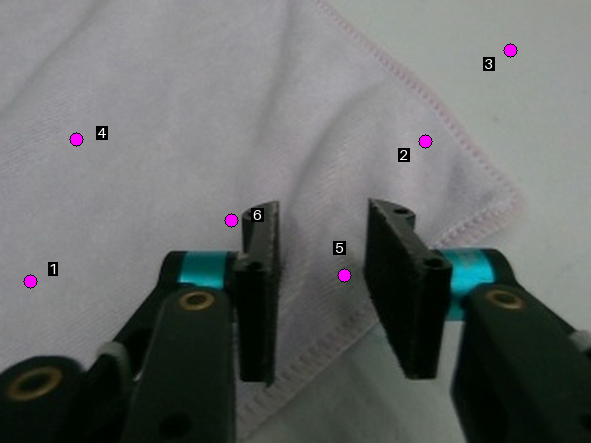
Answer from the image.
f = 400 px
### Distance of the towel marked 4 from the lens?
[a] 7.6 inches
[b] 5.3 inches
b

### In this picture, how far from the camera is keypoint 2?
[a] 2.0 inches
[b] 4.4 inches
b

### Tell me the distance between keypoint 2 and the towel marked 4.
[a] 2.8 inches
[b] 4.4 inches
b

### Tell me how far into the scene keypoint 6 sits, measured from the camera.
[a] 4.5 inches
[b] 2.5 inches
a

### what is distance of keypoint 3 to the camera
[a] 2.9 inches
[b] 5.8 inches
b

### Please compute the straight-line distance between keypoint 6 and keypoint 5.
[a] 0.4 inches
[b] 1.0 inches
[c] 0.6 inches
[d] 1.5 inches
d

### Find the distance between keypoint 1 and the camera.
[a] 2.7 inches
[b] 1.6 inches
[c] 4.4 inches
c

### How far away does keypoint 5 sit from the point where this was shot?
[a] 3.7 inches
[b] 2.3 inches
a

